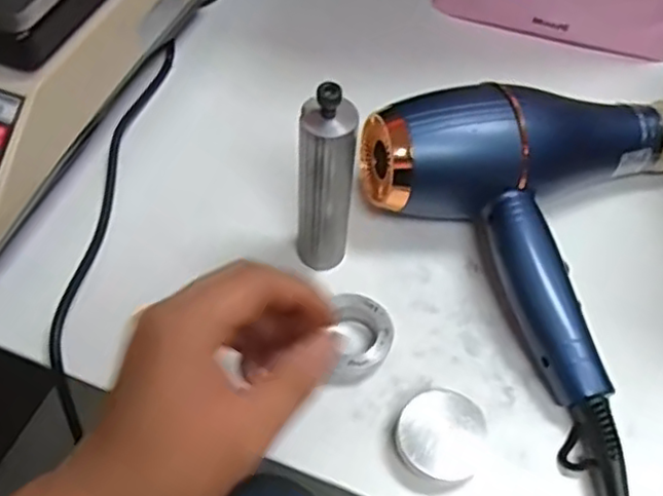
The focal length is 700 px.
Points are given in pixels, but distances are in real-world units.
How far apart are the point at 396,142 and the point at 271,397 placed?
18.5 cm

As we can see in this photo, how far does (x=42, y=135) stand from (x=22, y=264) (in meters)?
0.083

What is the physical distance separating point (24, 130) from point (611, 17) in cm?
43.7

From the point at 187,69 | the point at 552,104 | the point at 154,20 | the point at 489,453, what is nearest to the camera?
the point at 489,453

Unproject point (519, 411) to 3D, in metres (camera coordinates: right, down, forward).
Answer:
(0.106, 0.092, 0.396)

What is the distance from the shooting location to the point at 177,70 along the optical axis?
0.549 meters

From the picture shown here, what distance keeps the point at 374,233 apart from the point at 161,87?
0.208 m

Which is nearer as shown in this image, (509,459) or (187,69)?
(509,459)

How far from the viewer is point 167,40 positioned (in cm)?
55.0

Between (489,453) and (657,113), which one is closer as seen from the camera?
(489,453)

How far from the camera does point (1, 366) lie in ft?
3.089

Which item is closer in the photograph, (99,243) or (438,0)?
(99,243)

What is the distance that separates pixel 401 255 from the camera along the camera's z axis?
0.456 meters

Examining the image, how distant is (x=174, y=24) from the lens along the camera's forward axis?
0.529 meters

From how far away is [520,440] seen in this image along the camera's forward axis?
38.7cm

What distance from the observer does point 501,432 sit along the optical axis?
38.7cm

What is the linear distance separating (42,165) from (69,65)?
0.062m

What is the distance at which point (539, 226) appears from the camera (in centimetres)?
41.9

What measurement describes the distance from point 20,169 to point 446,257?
0.861 ft

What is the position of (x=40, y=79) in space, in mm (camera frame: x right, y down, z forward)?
(-166, -96, 400)

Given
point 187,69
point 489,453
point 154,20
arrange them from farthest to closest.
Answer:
point 187,69
point 154,20
point 489,453

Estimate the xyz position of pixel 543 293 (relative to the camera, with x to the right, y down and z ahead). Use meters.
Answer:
(0.120, 0.026, 0.397)

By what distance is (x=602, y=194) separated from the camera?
0.485 metres
